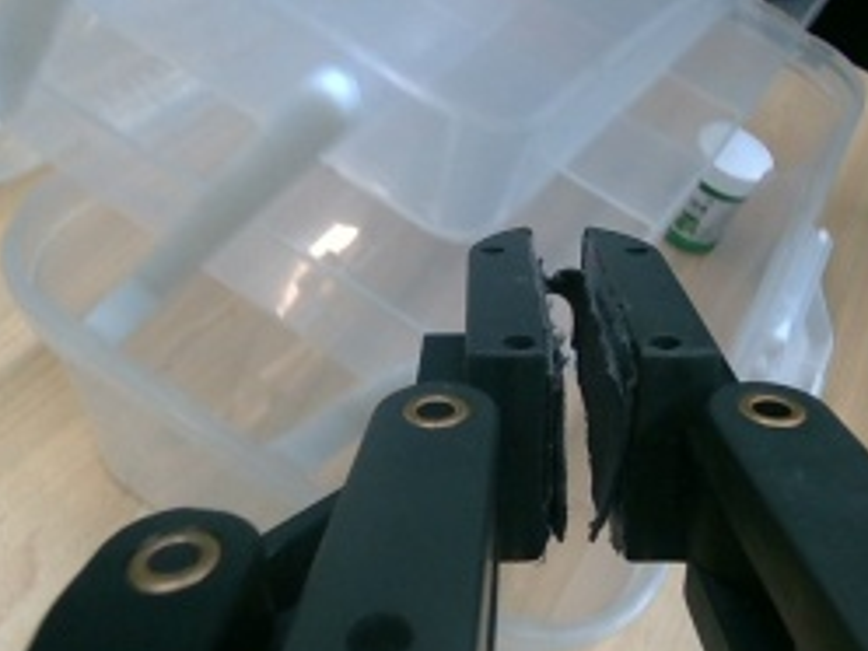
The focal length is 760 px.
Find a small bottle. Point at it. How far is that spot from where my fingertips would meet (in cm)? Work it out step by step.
Where the fingertips would meet: at (537, 271), depth: about 10.8 cm
Small bottle: at (691, 236), depth: about 39.3 cm
Forward = object depth - fingertip depth = 39.3 - 10.8 = 28.5 cm
Right of the fingertips: about 9.2 cm
Down from the fingertips: about -3.1 cm
Total distance = sqrt(forward^2 + right^2 + down^2) = sqrt(28.5^2 + 9.2^2 + (-3.1)^2) = 30.1 cm
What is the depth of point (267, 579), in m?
0.063
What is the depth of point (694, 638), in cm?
27.5
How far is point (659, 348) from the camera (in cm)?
8.7
